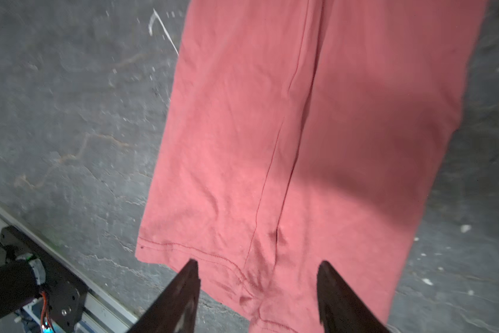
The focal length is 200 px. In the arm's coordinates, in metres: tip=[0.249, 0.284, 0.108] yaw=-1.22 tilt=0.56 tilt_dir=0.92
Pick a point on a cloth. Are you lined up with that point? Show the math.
Cloth: pixel (315, 110)
Going straight down, the gripper lands at: (289, 212)
Offset right in the image ≈ 0.024 m
Offset up in the image ≈ 0.088 m
Image right, in the arm's axes = (cos(yaw), sin(yaw)) = (cos(-1.22), sin(-1.22)) = (0.344, -0.939)
Image up, in the arm's axes = (-sin(yaw), cos(yaw)) = (0.939, 0.344)
Move = offset right × image right + offset up × image up = 0.024 × (0.344, -0.939) + 0.088 × (0.939, 0.344) = (0.091, 0.008) m
New position = tip + move = (0.249, 0.284) + (0.091, 0.008) = (0.340, 0.292) m
Distance to move = √(0.091² + 0.008²) = 0.091 m
Lined up (within 0.02 m)? 0.091 ≥ 0.02, so no
